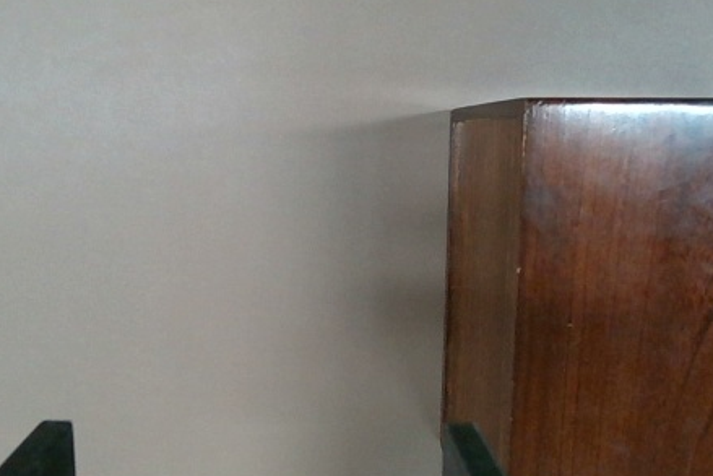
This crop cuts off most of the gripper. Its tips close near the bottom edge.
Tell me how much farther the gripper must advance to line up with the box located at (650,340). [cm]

25.9

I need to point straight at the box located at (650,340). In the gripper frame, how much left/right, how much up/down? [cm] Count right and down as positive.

(25.0, 4.4)

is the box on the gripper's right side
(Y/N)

Y

